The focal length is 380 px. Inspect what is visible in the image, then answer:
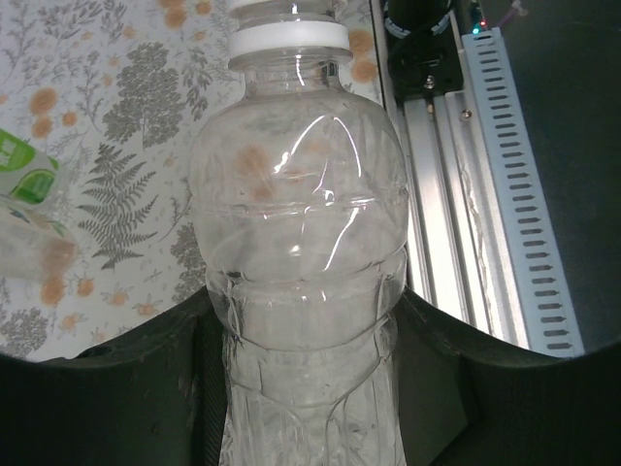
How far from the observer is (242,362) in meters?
0.10

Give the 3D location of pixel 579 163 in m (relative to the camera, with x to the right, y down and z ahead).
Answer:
(0.254, -0.065, 0.351)

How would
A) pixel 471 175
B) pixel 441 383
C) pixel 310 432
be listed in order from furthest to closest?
1. pixel 471 175
2. pixel 310 432
3. pixel 441 383

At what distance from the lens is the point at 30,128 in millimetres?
479

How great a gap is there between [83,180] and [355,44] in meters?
0.35

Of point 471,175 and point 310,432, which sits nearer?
point 310,432

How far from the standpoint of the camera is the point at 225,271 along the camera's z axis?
0.10m

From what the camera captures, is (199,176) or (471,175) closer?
(199,176)

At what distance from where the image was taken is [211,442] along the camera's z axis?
0.10 meters

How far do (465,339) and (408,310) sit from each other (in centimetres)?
2.2

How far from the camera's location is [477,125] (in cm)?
37.8

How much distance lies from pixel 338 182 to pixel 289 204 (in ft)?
0.04

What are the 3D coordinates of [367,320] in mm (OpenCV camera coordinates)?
(15, 21, 92)

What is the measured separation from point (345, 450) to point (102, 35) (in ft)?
1.94

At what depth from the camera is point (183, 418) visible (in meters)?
0.08

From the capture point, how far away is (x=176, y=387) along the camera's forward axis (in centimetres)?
8.0

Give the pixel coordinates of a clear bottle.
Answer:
(300, 243)

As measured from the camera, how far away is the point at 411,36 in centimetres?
40.1
